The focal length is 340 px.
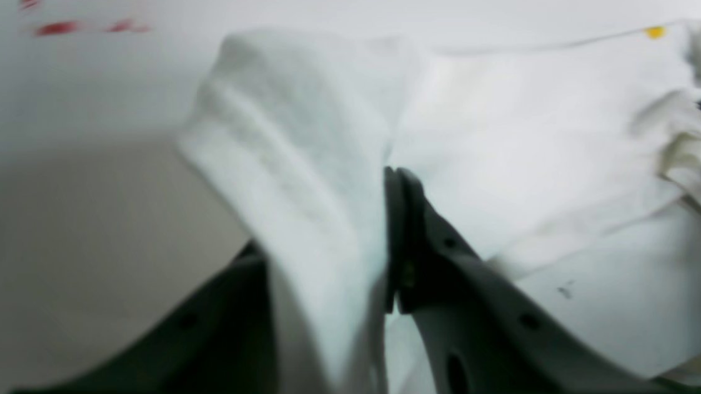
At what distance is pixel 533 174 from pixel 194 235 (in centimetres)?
28.0

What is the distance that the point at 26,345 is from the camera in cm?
21.5

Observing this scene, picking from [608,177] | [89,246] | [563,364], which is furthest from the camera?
[608,177]

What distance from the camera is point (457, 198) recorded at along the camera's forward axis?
281 mm

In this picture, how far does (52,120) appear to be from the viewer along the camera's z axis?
0.241 meters

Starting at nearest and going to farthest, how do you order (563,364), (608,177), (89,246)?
(563,364) < (89,246) < (608,177)

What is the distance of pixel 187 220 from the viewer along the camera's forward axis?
24.2cm

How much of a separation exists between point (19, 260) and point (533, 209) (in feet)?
1.256

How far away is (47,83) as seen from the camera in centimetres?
24.5

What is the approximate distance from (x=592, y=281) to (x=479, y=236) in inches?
4.65

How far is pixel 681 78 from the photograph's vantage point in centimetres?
33.5

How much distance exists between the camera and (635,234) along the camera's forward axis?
1.007 feet

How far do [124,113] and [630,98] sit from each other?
17.28 inches

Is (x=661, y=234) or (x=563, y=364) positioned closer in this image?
(x=563, y=364)

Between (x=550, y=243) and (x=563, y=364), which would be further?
(x=550, y=243)

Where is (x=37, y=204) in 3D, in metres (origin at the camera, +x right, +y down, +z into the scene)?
(-0.208, 0.005, 0.231)

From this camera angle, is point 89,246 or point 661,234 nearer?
point 89,246

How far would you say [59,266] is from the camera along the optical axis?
226 mm

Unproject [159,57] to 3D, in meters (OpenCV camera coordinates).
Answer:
(-0.141, -0.103, 0.260)

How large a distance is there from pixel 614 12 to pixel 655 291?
0.278 m

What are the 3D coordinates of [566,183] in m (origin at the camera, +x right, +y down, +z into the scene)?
(0.195, -0.012, 0.299)

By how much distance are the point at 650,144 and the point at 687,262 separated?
4.80 inches

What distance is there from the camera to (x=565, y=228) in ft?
0.965
